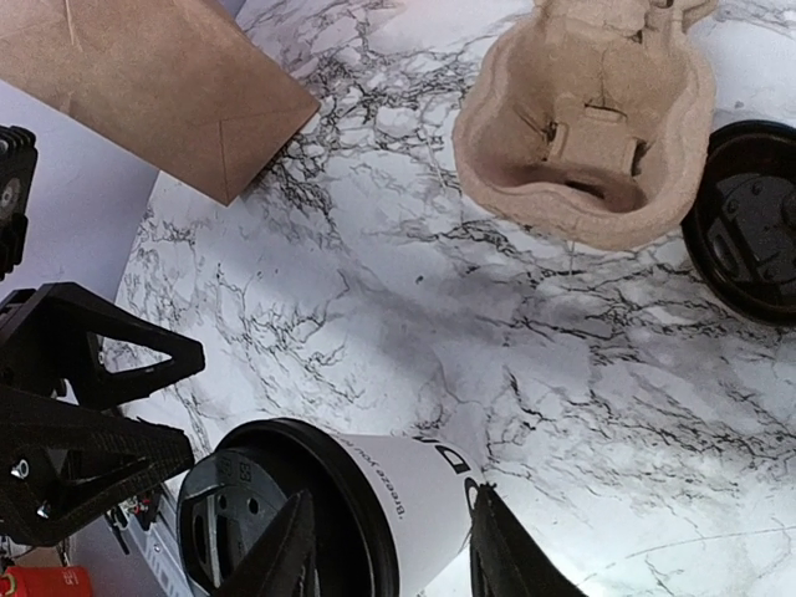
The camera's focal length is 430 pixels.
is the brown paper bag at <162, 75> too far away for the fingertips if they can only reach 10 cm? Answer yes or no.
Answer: Yes
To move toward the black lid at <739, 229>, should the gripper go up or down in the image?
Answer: Up
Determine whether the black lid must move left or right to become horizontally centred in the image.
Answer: Left
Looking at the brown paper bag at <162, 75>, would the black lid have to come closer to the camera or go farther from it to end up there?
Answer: Farther
